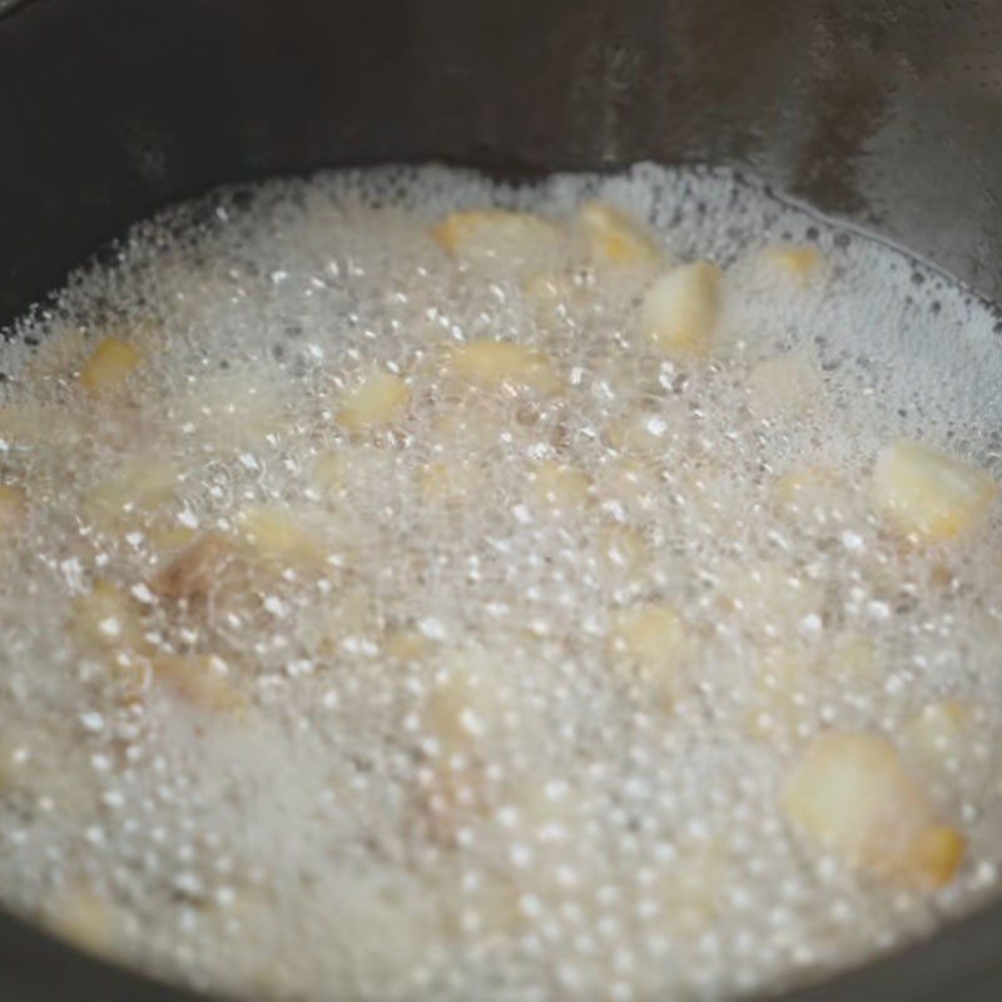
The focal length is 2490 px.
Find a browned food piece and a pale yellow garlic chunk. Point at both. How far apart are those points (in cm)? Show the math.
Browned food piece: pixel (194, 569), depth ≈ 41.4 cm
Pale yellow garlic chunk: pixel (869, 810), depth ≈ 37.1 cm
Gap in the image plane ≈ 11.2 cm
Depth gap = 41.4 − 37.1 = 4.3 cm
Distance = √(gap in the image plane² + depth gap²) = √(11.2² + 4.3²) = 12.0 cm
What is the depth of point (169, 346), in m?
0.453
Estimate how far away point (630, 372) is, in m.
0.448
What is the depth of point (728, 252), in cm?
47.3
